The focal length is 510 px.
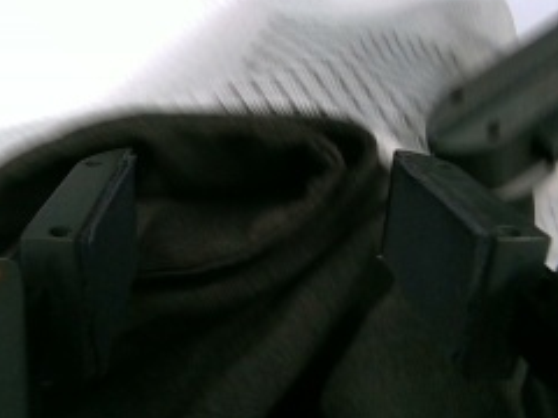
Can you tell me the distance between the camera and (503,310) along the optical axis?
7.7cm

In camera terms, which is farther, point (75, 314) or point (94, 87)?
point (94, 87)

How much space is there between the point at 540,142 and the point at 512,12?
272 mm

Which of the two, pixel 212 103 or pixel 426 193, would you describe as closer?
pixel 426 193

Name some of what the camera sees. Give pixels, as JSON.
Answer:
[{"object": "dark cloth", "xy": [226, 293]}]

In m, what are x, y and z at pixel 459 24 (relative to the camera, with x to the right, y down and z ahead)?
(0.113, -0.117, 0.325)

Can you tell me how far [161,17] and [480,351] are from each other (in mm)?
295

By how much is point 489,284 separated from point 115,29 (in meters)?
0.294

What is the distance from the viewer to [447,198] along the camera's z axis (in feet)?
0.275

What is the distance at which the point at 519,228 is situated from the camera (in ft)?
0.247

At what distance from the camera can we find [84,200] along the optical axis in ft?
0.272

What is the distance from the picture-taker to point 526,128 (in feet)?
0.363

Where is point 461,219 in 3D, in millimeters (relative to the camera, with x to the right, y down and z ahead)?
(27, 1, 78)

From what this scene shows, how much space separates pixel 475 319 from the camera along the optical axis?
0.077 meters

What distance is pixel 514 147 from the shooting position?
11.3cm

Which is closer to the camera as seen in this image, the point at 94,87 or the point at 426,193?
the point at 426,193

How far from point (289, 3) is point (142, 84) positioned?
11.5 cm

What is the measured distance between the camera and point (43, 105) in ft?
0.896
